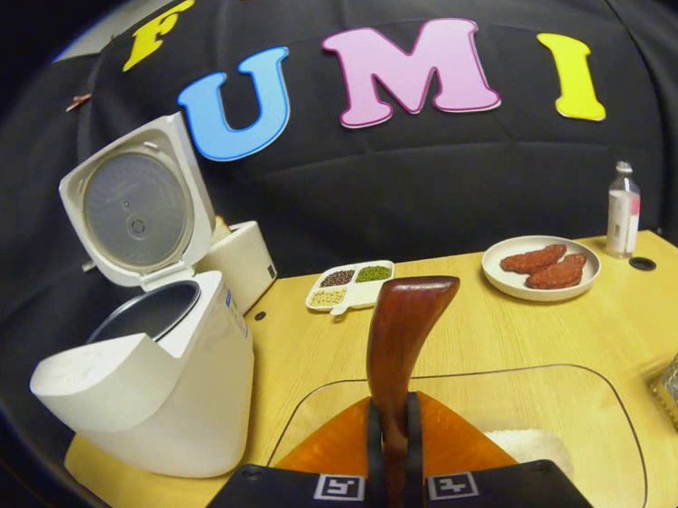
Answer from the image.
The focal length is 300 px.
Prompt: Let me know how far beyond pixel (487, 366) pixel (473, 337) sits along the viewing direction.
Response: 5 centimetres

